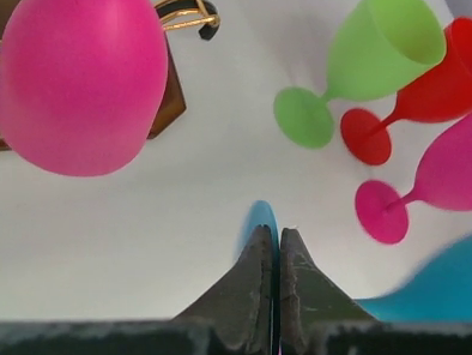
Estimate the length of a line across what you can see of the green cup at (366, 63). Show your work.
True size ~ 18.5 cm
Edge pixels: (291, 139), (427, 3)
Size in pixels = sqrt((427 - 291)**2 + (139 - 3)**2) = 192 px
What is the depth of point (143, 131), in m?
0.25
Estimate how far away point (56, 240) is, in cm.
34.4
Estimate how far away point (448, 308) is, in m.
0.16
